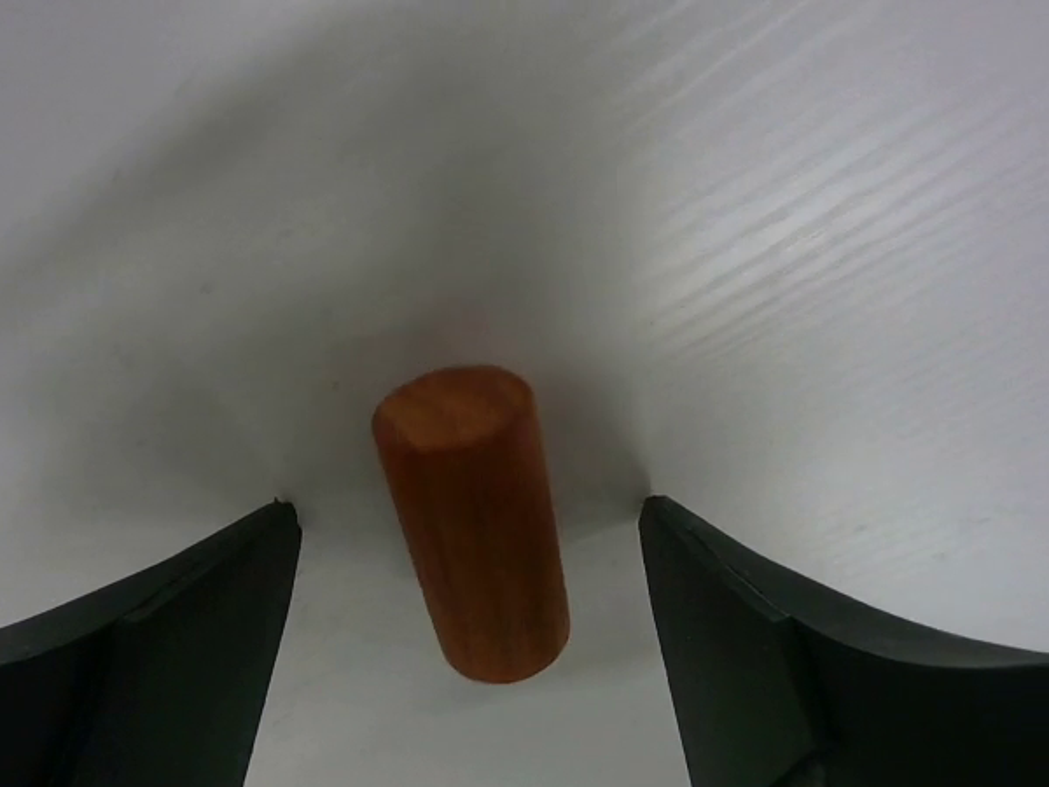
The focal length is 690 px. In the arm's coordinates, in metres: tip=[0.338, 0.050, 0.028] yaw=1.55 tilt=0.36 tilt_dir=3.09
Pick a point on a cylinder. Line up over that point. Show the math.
Cylinder: at (457, 432)
Going straight down, the gripper lands at: (468, 514)
Error right in the picture ≈ -0.001 m
Error up in the picture ≈ 0.028 m
Picture right, in the arm's axes = (cos(yaw), sin(yaw)) = (cos(1.55), sin(1.55)) = (0.021, 1.000)
Picture up, in the arm's axes = (-sin(yaw), cos(yaw)) = (-1.000, 0.021)
Move = error right * picture right + error up * picture up = -0.001 * (0.021, 1.000) + 0.028 * (-1.000, 0.021) = (-0.028, 0.000) m
Target = tip + move = (0.338, 0.050) + (-0.028, 0.000) = (0.310, 0.050) m
Distance to move = sqrt((-0.028)^2 + 0.000^2) = 0.028 m
Already lined up (within 0.02 m)? 0.028 >= 0.02, so no
